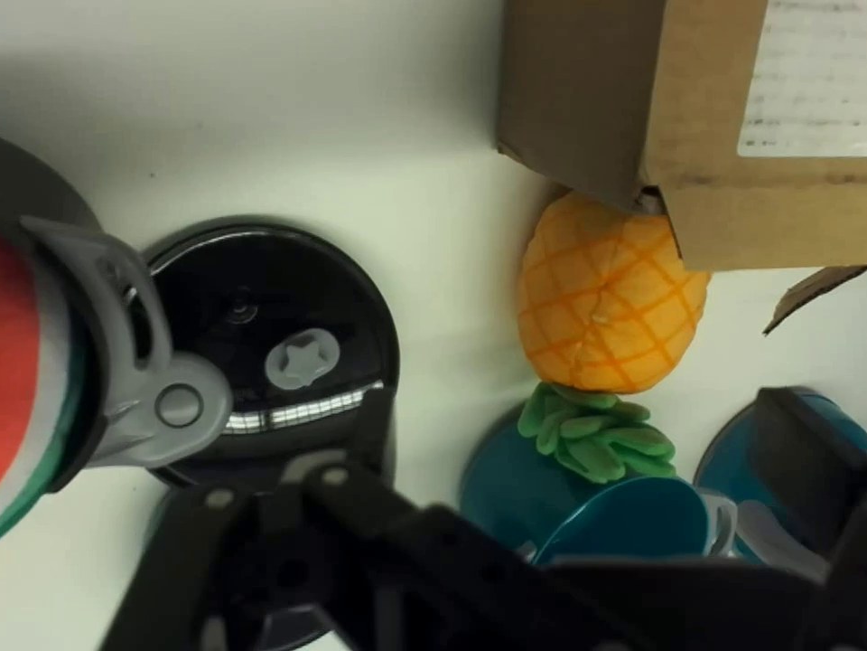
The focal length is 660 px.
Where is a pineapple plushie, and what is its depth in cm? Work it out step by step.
Pixel: (610, 292)
Edge pixels: (521, 276), (696, 323)
Size in the image = √((696 - 521)² + (323 - 276)²) = 181 px
Real size ≈ 7.5 cm
Depth = focal length × real size / size in the image = 660 × 7.5 / 181 = 27.3 cm
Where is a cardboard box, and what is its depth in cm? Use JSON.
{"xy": [642, 80], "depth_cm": 19.1}
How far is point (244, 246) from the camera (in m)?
0.261
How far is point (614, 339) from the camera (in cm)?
26.7
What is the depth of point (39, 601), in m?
0.308
